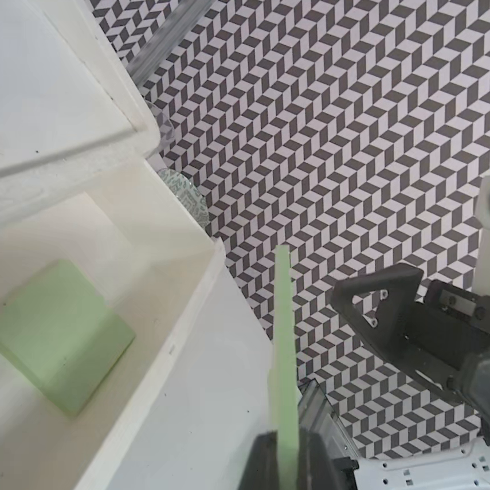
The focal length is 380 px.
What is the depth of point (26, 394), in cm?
23.4
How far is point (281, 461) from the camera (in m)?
0.077
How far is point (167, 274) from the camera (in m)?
0.372
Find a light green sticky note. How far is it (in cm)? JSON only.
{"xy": [53, 329], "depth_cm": 25.7}
